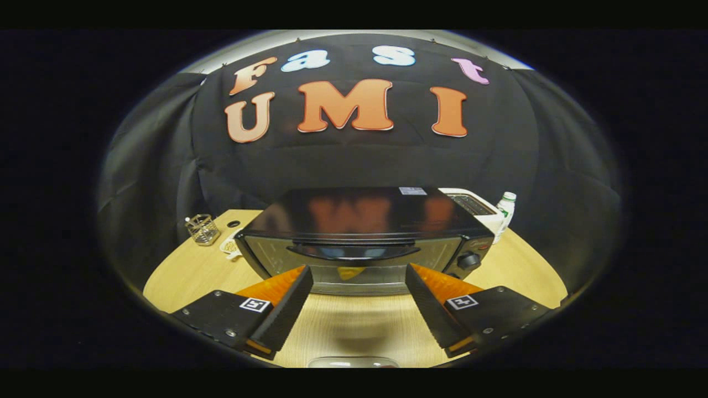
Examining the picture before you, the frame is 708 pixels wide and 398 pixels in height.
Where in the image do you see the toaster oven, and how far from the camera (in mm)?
[365,235], 216 mm

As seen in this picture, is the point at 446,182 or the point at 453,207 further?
the point at 446,182

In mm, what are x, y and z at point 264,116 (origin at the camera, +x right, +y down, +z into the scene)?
(-391, -435, 592)

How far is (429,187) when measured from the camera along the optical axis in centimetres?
39.7

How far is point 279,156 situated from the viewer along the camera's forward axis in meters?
0.681

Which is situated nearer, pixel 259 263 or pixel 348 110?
pixel 259 263

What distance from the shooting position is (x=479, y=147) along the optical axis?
0.580m

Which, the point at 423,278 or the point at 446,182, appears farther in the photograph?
the point at 446,182

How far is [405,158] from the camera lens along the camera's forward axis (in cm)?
64.5

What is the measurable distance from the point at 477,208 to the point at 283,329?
476 millimetres

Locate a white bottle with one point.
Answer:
[505, 213]

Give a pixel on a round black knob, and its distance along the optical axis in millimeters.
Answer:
(469, 260), 215 millimeters

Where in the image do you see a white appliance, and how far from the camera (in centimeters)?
(470,204), 42.0 centimeters

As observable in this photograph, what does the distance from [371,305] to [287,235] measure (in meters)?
0.224

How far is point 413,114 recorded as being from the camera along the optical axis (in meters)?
0.558

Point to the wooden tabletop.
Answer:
[182, 276]

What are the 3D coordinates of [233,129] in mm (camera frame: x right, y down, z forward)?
(-592, -422, 624)

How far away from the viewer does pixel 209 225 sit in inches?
18.53

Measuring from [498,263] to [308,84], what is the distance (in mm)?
942

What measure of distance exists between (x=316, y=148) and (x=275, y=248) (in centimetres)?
54.4

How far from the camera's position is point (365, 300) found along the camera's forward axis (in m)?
0.309

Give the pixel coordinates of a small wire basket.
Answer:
[202, 229]

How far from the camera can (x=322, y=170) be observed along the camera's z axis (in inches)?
27.48
